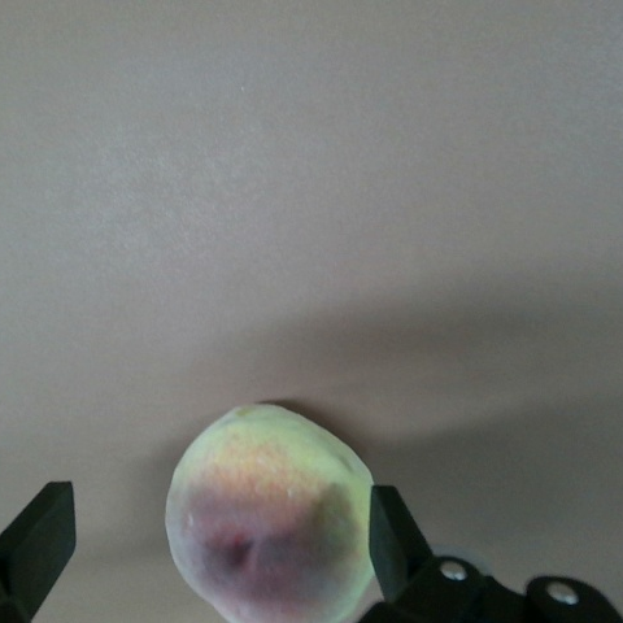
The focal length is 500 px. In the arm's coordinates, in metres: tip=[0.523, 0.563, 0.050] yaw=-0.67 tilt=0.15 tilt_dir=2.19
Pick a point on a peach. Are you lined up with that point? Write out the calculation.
Peach: at (269, 513)
Going straight down, the gripper lands at: (225, 496)
Gap right in the picture ≈ 0.015 m
Gap up in the picture ≈ -0.003 m
Picture right, in the arm's axes = (cos(yaw), sin(yaw)) = (cos(-0.67), sin(-0.67)) = (0.784, -0.621)
Picture up, in the arm's axes = (-sin(yaw), cos(yaw)) = (0.621, 0.784)
Move = gap right × picture right + gap up × picture up = 0.015 × (0.784, -0.621) + (-0.003) × (0.621, 0.784) = (0.010, -0.012) m
New position = tip + move = (0.523, 0.563) + (0.010, -0.012) = (0.533, 0.551) m
Distance to move = √(0.010² + (-0.012)²) = 0.016 m
Lined up (within 0.02 m)? 0.016 < 0.02, so yes
